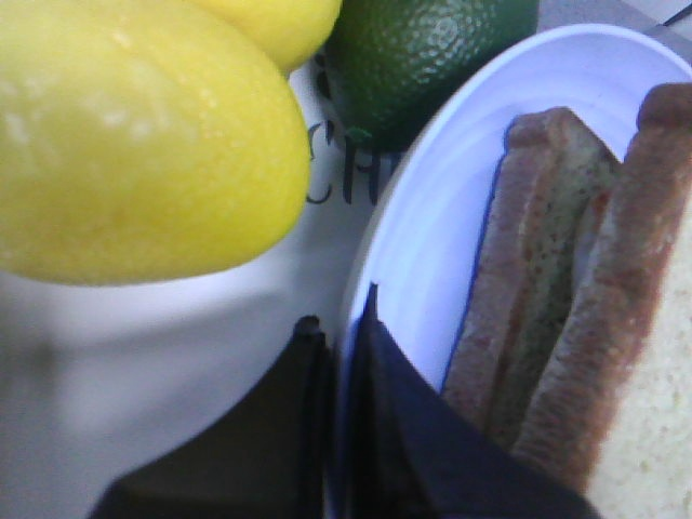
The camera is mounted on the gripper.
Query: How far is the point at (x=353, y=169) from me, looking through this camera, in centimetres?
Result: 19.0 cm.
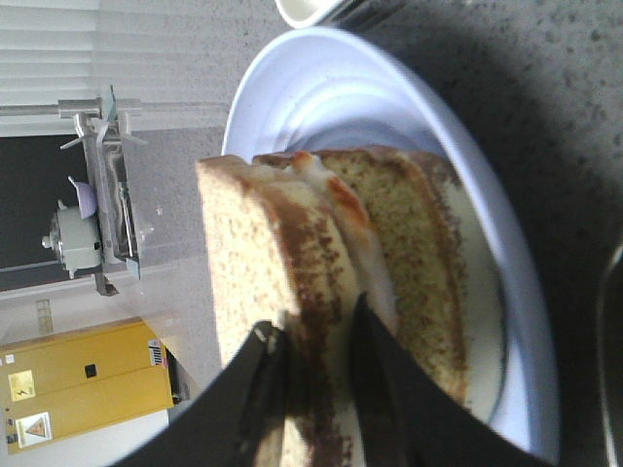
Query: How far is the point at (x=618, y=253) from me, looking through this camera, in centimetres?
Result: 10.4 cm.
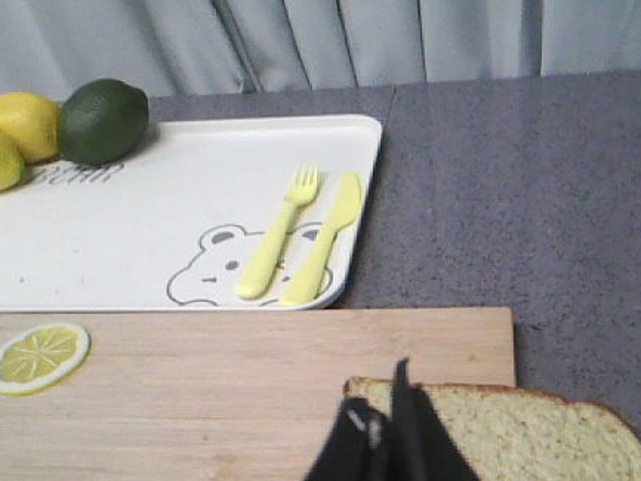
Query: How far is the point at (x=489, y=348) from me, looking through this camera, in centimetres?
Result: 39.9 cm.
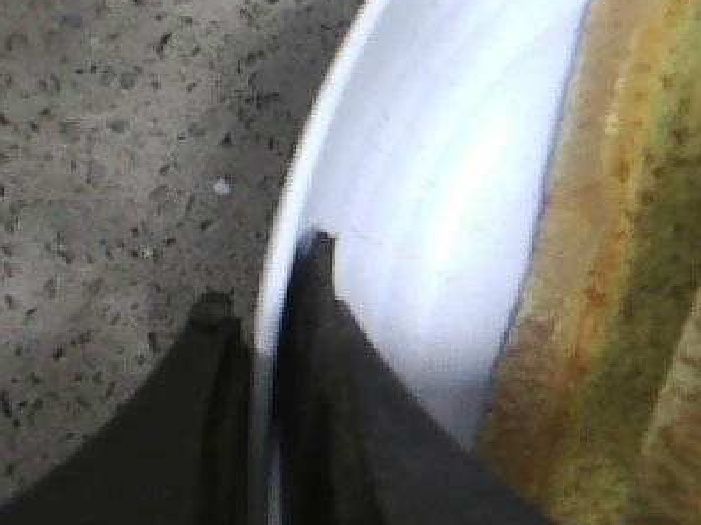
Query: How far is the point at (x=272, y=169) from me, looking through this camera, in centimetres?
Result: 14.8 cm.
